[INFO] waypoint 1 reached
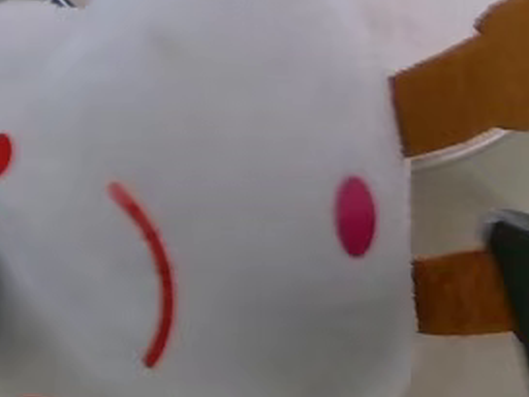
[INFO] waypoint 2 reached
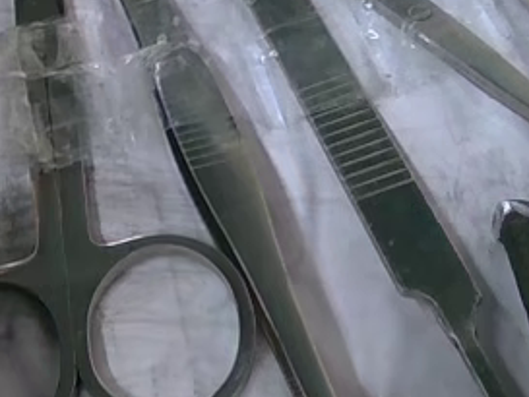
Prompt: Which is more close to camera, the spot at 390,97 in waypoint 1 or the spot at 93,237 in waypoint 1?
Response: spot at 93,237 in waypoint 1

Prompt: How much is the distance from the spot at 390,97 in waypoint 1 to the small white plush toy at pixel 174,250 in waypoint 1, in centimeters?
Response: 4.0

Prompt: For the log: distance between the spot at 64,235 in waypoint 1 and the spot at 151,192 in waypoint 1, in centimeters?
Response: 1.2

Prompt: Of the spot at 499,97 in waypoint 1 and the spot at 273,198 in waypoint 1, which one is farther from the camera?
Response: spot at 499,97 in waypoint 1

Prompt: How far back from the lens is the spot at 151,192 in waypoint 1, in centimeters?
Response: 8.4

